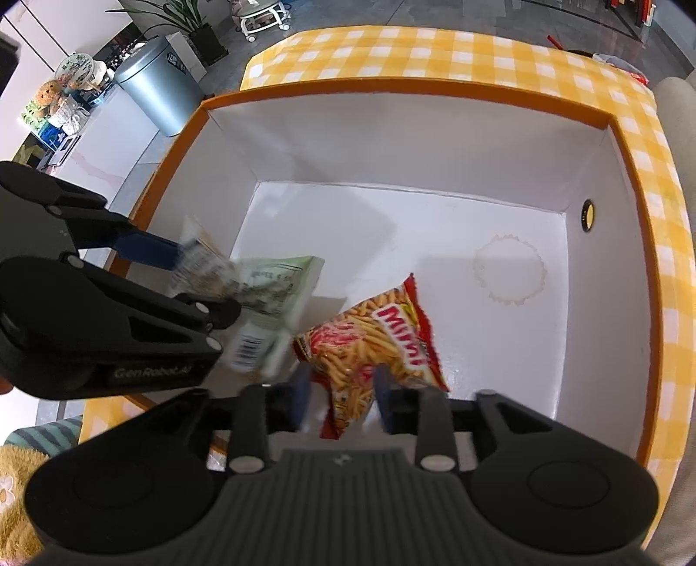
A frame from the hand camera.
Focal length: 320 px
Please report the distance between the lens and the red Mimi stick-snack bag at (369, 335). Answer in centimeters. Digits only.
18.9
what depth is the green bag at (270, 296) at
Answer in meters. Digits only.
0.195
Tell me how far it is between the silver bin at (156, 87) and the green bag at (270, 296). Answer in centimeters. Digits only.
121.3
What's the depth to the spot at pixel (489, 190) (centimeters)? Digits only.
23.2
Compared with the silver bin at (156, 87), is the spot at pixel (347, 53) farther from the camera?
No
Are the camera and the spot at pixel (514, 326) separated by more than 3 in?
Yes
